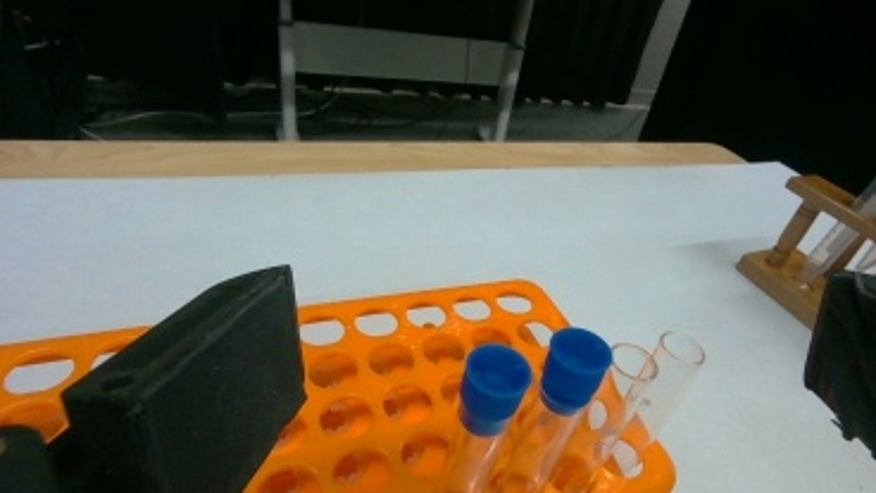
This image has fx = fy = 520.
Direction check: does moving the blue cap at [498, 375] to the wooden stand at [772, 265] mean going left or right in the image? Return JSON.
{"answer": "right"}
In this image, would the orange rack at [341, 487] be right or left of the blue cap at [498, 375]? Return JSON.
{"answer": "left"}
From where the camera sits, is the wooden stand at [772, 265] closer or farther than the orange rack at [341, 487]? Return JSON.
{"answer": "farther"}
